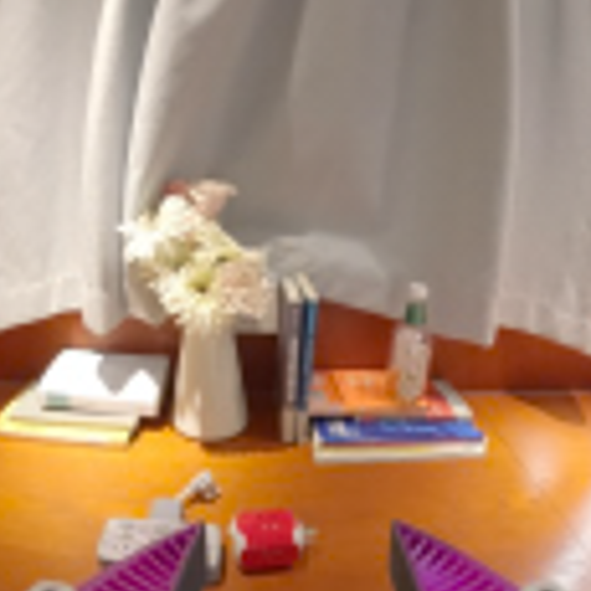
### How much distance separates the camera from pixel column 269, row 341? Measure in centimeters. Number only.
82.7

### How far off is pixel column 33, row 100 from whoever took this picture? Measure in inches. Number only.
24.1

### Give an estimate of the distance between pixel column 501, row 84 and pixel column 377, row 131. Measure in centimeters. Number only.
23.7

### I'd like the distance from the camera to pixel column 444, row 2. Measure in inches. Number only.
25.6

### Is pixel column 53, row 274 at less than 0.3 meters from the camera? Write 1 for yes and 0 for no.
0

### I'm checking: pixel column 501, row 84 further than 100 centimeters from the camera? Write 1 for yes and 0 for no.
0

